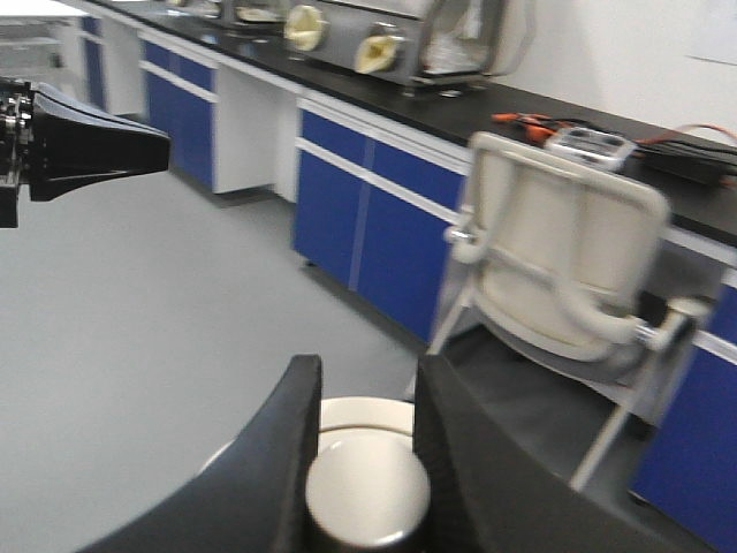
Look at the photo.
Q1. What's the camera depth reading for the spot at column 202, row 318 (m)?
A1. 1.92

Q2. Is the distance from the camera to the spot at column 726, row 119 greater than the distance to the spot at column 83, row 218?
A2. Nope.

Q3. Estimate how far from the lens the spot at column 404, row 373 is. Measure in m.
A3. 1.77

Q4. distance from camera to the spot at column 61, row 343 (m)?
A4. 1.73

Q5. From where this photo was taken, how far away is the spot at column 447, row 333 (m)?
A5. 1.57

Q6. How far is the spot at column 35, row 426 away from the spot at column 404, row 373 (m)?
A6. 1.01

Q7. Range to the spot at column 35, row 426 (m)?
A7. 1.44

